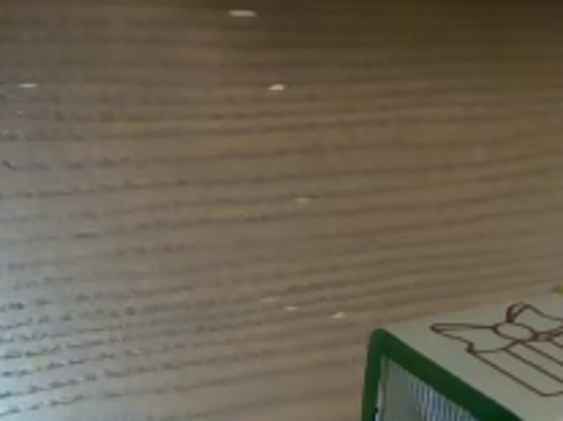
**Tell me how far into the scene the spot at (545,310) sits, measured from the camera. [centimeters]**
around 11.5 centimetres

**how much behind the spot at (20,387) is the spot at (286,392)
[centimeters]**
around 2.9 centimetres

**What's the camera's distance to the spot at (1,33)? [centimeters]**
around 16.4 centimetres

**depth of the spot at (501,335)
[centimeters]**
around 10.8 centimetres

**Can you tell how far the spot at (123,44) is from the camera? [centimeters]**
around 17.5 centimetres

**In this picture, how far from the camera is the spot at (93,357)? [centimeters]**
around 18.9 centimetres

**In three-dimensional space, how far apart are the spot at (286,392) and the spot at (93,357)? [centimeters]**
around 4.8 centimetres

